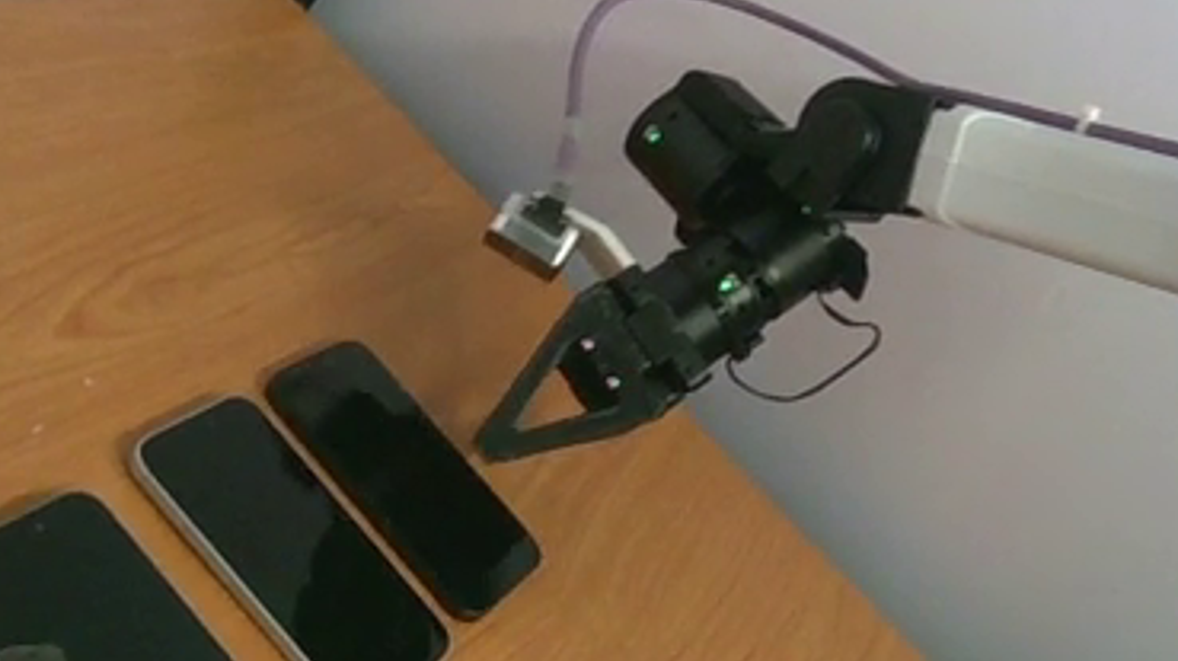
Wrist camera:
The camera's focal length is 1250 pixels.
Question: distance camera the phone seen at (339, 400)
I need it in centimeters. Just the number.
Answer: 59.1

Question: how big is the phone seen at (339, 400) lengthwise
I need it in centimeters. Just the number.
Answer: 14.7

